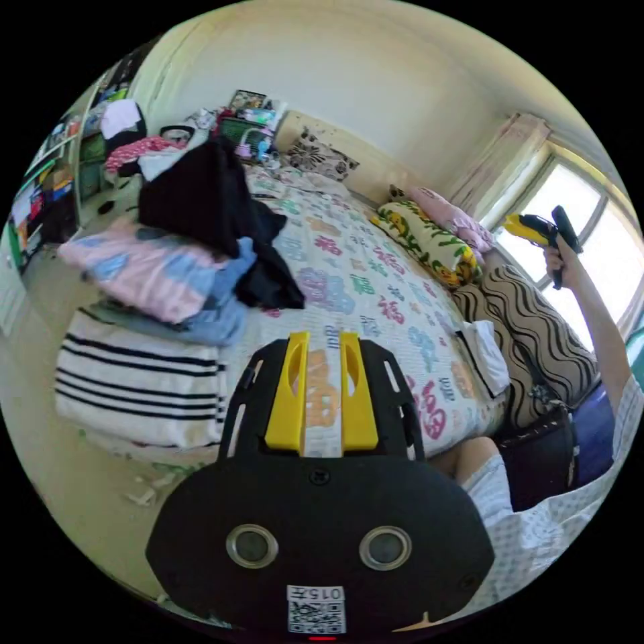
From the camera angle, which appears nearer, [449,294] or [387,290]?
[387,290]

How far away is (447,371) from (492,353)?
0.364m

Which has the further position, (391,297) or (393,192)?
(393,192)

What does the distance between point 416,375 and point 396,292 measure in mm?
385

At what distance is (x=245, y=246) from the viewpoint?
0.335 metres

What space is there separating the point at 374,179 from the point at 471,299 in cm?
165.4

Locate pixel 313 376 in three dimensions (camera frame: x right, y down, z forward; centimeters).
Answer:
(-2.3, 9.6, 37.4)

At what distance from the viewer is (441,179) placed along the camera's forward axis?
1636 millimetres

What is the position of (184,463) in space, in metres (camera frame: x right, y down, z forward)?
(-0.215, 0.205, 0.193)

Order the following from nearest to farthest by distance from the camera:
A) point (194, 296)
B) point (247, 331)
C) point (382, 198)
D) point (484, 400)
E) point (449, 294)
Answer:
point (194, 296) → point (247, 331) → point (484, 400) → point (449, 294) → point (382, 198)

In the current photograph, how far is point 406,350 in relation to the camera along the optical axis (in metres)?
0.560

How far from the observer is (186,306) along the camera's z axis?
0.674 ft

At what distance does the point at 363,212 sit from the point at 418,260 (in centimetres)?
65.3

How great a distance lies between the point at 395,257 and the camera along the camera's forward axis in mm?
1071

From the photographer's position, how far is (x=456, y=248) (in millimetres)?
1065

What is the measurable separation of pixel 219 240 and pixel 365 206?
1.971m

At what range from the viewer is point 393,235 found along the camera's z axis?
4.450 ft

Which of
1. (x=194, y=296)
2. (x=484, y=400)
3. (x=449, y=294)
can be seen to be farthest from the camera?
(x=449, y=294)

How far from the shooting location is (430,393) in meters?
0.496

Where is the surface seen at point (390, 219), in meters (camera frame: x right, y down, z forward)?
(0.573, -0.960, 1.412)

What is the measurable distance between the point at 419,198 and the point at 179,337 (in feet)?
6.782

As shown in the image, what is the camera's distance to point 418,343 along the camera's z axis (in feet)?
2.025
